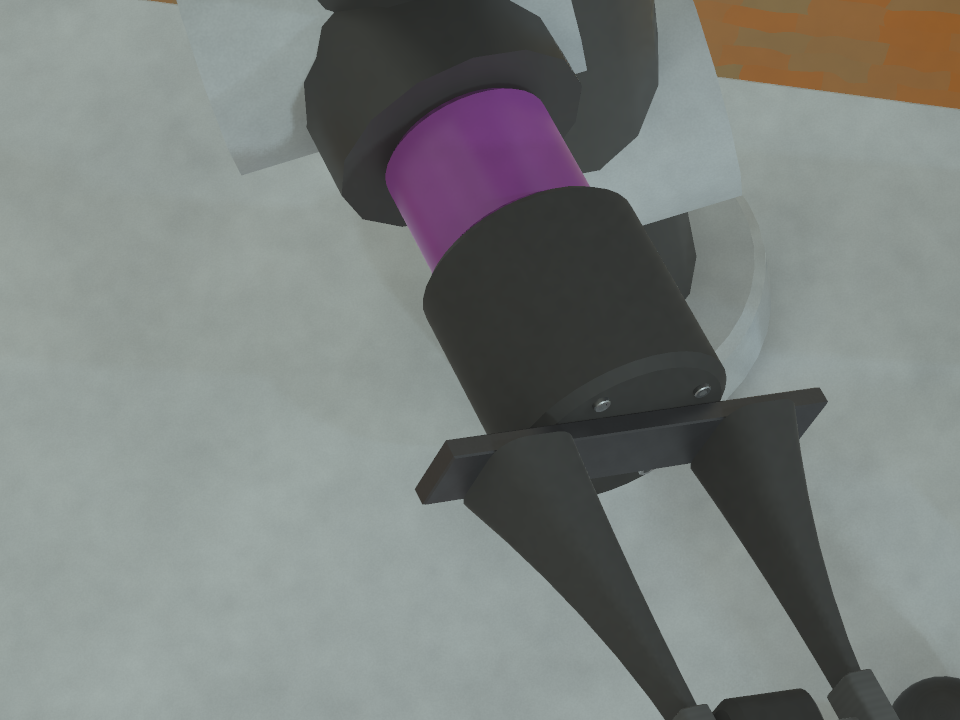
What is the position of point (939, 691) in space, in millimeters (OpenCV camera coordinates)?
(164, 119, 1076)

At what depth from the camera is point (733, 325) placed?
46.13 inches

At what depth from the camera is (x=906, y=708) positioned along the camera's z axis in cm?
107.8

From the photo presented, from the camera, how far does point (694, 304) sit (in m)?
1.179

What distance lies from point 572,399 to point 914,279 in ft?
1.455

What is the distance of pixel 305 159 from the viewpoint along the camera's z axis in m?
1.287

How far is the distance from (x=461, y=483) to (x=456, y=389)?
431 millimetres

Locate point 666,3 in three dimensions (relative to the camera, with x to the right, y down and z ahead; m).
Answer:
(0.065, -0.125, 1.054)

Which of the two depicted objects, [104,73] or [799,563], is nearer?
[799,563]

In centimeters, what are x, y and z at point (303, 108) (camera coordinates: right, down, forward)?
(-5.1, -7.3, 87.2)

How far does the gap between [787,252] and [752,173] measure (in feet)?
0.137

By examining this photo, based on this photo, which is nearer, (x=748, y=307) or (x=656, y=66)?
(x=656, y=66)

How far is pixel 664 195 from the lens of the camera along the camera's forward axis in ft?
3.517

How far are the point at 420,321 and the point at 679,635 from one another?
0.593 feet

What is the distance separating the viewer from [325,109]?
33.78 inches

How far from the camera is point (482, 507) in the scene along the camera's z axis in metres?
0.792

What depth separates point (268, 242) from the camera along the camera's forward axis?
126.9 cm

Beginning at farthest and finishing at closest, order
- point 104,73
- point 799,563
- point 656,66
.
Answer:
point 104,73, point 656,66, point 799,563

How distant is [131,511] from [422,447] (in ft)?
0.396

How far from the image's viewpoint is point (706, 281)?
3.883 feet

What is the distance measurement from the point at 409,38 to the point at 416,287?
407mm

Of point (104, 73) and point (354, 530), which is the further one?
point (104, 73)

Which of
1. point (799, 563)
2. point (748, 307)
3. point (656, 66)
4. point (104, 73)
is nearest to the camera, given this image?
point (799, 563)
